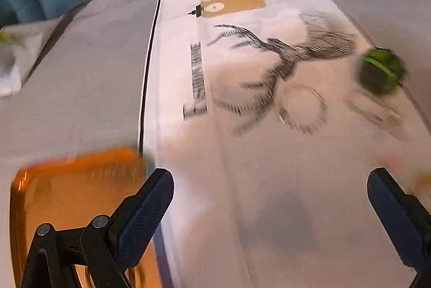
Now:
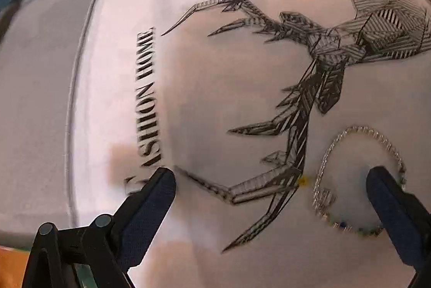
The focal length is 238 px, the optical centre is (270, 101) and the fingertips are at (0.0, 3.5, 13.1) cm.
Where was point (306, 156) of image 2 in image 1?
[274, 96]
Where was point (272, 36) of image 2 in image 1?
[263, 49]
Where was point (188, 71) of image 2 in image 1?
[221, 63]
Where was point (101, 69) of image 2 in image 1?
[167, 60]
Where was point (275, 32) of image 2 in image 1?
[264, 47]
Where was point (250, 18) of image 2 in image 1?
[252, 40]
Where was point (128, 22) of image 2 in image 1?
[183, 38]
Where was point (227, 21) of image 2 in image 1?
[240, 41]
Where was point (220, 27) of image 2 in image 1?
[236, 44]
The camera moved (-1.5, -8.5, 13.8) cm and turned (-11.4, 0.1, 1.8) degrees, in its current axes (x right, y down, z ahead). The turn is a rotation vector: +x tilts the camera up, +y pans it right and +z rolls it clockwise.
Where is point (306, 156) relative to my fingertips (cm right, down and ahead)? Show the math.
Match in image 1: (274, 96)
Lens distortion: small
With the camera's turn undone = (274, 96) rotated by (11.4, -0.1, -1.8) degrees = (273, 48)
Disparity in y = 48 - 156 = -108 px
Pixels from centre = 48 - 101 = -53 px
Depth = (focal length · move down - pixels from centre · move ahead) / disparity = (238 · (-8.5) - (-53) · 13.8) / (-108) = (-2023 - (-731.4)) / (-108) = -1291.6 / (-108) = 12.0 cm
Right of the camera = (x - centre x) · depth / focal length = (306 - 270) · 12.0 / 238 = 1.8 cm
Down from the camera = (y - centre y) · depth / focal length = (156 - 101) · 12.0 / 238 = 2.8 cm
Offset = (right, down, depth) - fingertips = (1.8, 2.8, 12.0) - (0.0, 3.5, 13.1) = (1.8, -0.7, -1.1) cm
If I closed now, would that point be between the fingertips? yes
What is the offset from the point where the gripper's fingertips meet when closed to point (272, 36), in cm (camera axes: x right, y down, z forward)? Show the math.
Match in image 1: (263, 49)
Lens distortion: small
With the camera's turn undone = (263, 49) rotated by (11.4, -0.1, -1.8) degrees = (260, -3)
Disparity in y = -3 - 36 = -39 px
Pixels from centre = -3 - 101 = -104 px
Depth = (focal length · move down - pixels from centre · move ahead) / disparity = (238 · (-8.5) - (-104) · 13.8) / (-39) = (-2023 - (-1435.2)) / (-39) = -587.8 / (-39) = 15.1 cm
Right of the camera = (x - centre x) · depth / focal length = (272 - 270) · 15.1 / 238 = 0.1 cm
Down from the camera = (y - centre y) · depth / focal length = (36 - 101) · 15.1 / 238 = -4.1 cm
Offset = (right, down, depth) - fingertips = (0.1, -4.1, 15.1) - (0.0, 3.5, 13.1) = (0.1, -7.6, 2.0) cm
If I closed now, would that point be between the fingertips? no
